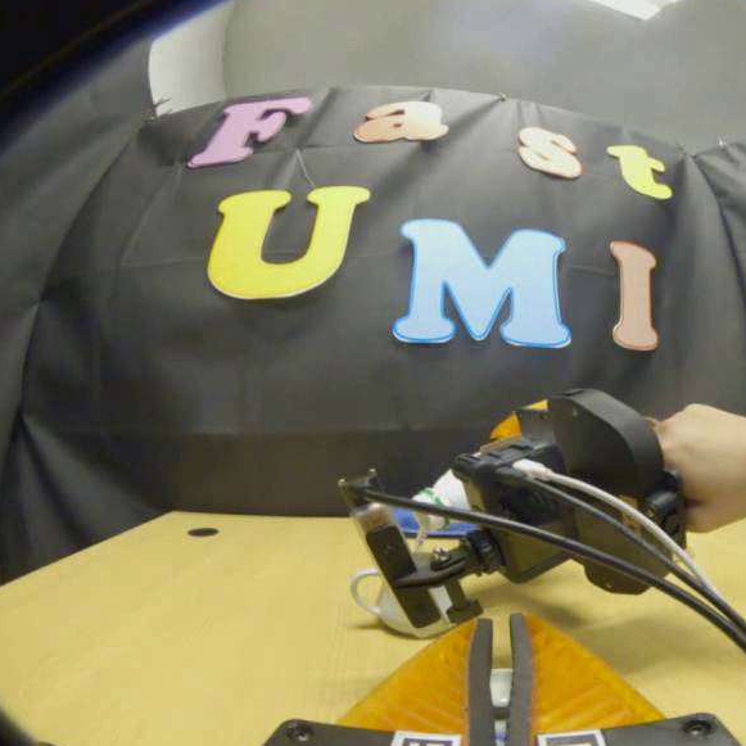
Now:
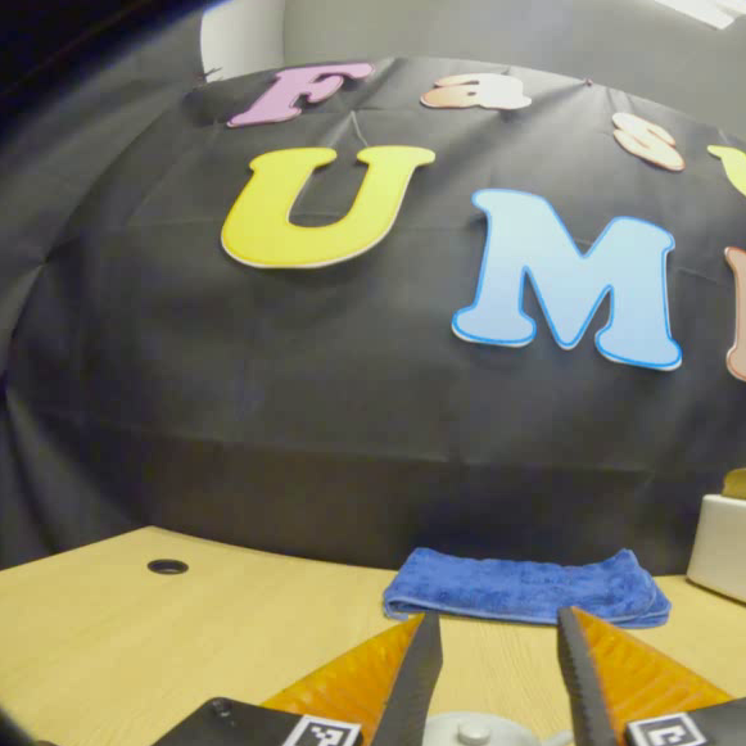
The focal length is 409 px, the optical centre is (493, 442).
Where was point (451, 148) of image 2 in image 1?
[383, 181]
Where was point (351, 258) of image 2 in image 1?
[315, 287]
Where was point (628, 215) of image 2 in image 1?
[526, 226]
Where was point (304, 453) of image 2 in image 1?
[296, 434]
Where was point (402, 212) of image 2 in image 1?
[349, 245]
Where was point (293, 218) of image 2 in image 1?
[264, 257]
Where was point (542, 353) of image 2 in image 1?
[461, 345]
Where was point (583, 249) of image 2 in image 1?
[488, 262]
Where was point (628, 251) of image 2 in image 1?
[525, 258]
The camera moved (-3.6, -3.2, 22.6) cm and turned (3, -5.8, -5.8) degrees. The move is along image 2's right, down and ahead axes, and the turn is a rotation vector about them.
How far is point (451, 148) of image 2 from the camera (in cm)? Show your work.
In image 1: (383, 181)
Lens distortion: too large to triangulate
Depth: about 58.3 cm
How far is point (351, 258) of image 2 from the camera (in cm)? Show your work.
In image 1: (315, 287)
Lens distortion: too large to triangulate
Depth: about 55.6 cm
